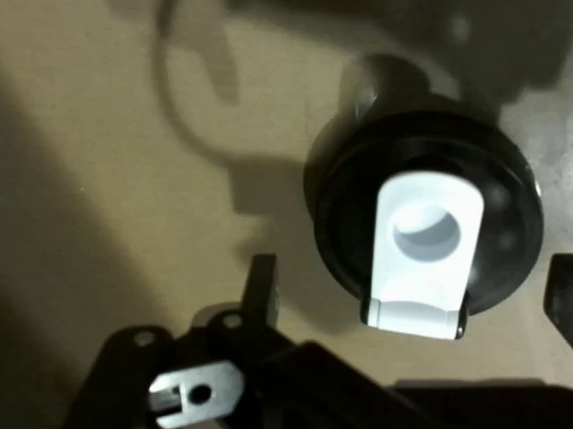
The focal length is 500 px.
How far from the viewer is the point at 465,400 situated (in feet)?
0.295

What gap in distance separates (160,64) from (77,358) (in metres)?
0.236

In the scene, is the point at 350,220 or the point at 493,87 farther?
the point at 350,220

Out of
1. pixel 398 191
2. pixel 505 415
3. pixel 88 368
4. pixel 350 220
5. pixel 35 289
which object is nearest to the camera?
pixel 505 415

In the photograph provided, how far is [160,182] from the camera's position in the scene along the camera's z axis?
9.96 inches

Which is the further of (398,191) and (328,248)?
(328,248)

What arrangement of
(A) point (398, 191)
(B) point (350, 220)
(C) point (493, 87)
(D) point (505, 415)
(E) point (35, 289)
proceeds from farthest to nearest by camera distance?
1. (E) point (35, 289)
2. (B) point (350, 220)
3. (C) point (493, 87)
4. (A) point (398, 191)
5. (D) point (505, 415)

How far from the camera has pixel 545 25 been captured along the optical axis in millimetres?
168

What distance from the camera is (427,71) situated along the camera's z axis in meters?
0.187

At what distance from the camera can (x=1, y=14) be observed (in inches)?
8.93

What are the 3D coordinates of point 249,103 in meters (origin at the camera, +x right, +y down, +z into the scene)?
(-0.015, -0.047, 0.216)

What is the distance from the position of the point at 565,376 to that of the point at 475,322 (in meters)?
0.057

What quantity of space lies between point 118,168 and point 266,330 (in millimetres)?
170

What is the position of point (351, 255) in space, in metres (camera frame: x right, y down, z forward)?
(0.028, 0.018, 0.214)

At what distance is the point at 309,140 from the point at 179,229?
9.3 cm

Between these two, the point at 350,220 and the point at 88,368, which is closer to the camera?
the point at 350,220

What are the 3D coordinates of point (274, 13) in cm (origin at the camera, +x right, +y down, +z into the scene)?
(-0.4, -7.7, 19.3)

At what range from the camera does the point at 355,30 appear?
18.7cm

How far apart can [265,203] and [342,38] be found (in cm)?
8.7

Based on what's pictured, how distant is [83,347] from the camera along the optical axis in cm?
34.9

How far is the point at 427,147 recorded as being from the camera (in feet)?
0.591

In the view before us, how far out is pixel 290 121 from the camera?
0.705 feet

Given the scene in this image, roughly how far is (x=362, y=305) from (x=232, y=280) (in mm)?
100
